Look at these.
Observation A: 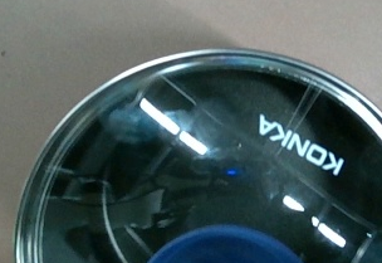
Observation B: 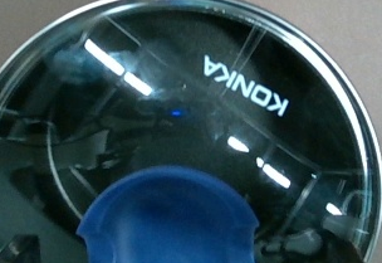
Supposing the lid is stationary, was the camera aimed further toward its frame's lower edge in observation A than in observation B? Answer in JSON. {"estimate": "no"}
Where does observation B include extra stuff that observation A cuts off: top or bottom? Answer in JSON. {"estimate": "bottom"}
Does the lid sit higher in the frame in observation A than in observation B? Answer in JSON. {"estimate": "no"}
